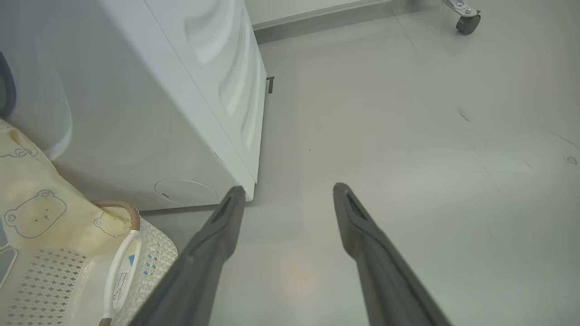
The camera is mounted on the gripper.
### I want the one farther from the camera, point 326,22 or the washing machine at pixel 135,90.
point 326,22

### From this vantage point, how far off is point 420,107?
approximately 50.4 cm

### Judging by depth only, is point 143,29 nearer to the viewer than point 470,285? True or false?
true

### Range to point 123,115?
approximately 24.5 cm

### Find the depth of point 290,66.
approximately 68.0 cm

### How far off is point 123,106 from whoever took this picture?
approximately 23.4 cm

### Distance between point 326,22 and point 143,29 please
approximately 71.4 cm

